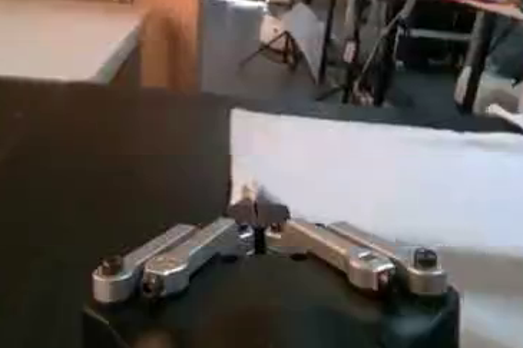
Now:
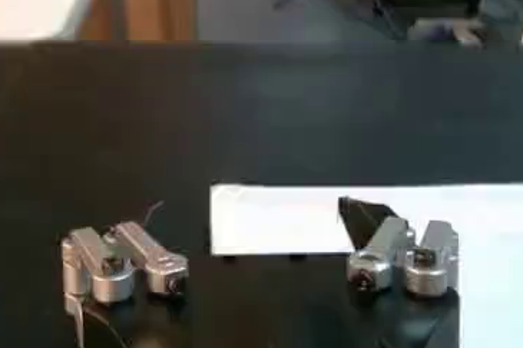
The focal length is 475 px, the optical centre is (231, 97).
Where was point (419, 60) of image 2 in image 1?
[355, 113]
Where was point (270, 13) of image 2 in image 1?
hidden
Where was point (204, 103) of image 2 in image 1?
[189, 122]
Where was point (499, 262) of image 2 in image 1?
[378, 212]
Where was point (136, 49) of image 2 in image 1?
[145, 91]
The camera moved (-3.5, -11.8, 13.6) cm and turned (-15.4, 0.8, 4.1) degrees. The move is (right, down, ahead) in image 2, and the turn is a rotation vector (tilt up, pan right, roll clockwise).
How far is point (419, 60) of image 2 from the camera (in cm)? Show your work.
Match in image 1: (355, 113)
Lens distortion: small
With the camera's turn undone = (355, 113) rotated by (15.4, -0.8, -4.1) degrees = (348, -26)
Parallax in y = -26 - 60 = -86 px
Pixels from centre = -26 - 97 = -123 px
Depth = (focal length * move down - pixels from centre * move ahead) / parallax = (475 * (-11.8) - (-123) * 13.6) / (-86) = (-5605 - (-1672.8)) / (-86) = -3932.2 / (-86) = 45.7 cm
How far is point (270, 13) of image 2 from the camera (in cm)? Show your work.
Match in image 1: hidden, so can't triangulate
Estimated depth ≈ 248.0 cm
